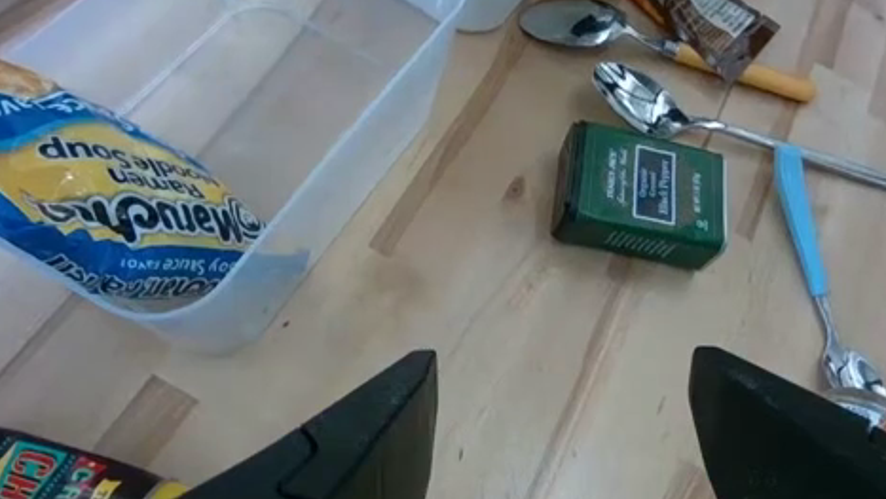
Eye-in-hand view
Does hugging the left side of the frame give more or less clearance from the green packet at (x=644, y=198) than hugging the right side? -> More.
Would nudging the yellow ramen packet at (x=61, y=184) leftward in the camera's view give it more room from the green packet at (x=644, y=198)? -> Yes.
To approach the yellow ramen packet at (x=61, y=184) from its side facing away from the gripper, should you come in from the left or right, in the camera's view? -> Left.
Which of the yellow ramen packet at (x=61, y=184) or the green packet at (x=644, y=198) could the wrist camera touch with a longer straight move? -> The green packet.
